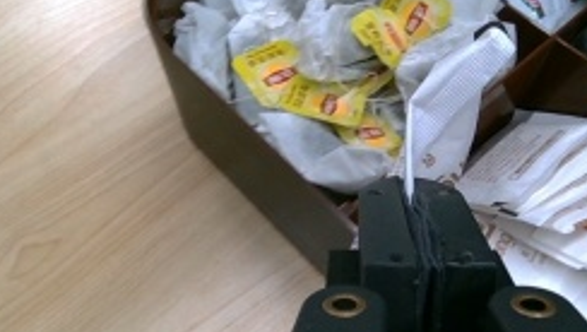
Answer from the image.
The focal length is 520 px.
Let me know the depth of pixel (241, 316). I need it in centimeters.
20.2
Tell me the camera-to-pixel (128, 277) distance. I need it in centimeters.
21.3
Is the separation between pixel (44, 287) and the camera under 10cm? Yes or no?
No
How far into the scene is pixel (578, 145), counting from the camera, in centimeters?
19.7
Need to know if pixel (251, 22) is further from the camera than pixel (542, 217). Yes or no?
Yes
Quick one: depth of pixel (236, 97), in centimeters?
21.6
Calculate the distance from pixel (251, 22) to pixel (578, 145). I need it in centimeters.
14.7
